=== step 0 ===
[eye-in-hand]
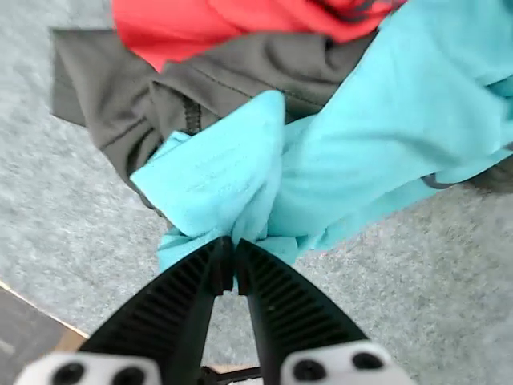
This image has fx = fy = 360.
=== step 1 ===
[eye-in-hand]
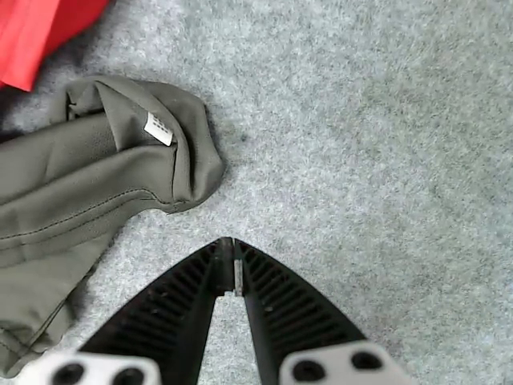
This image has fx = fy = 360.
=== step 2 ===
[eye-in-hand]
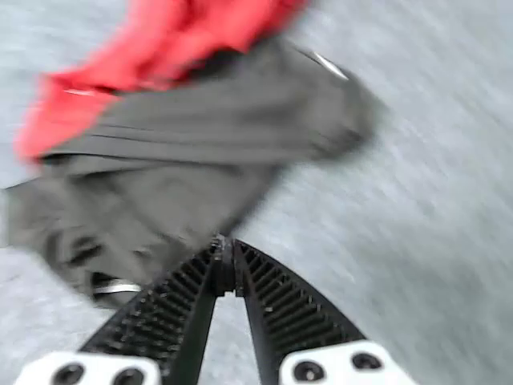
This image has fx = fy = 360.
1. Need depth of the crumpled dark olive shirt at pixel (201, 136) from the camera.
22.5 cm
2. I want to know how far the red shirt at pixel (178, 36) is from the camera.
25.2 cm
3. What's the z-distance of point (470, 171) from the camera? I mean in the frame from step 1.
21.3 cm
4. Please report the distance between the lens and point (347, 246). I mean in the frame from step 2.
23.1 cm
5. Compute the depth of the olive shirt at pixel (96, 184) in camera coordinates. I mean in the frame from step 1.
18.3 cm
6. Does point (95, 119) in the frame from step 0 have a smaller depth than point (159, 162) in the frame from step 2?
Yes
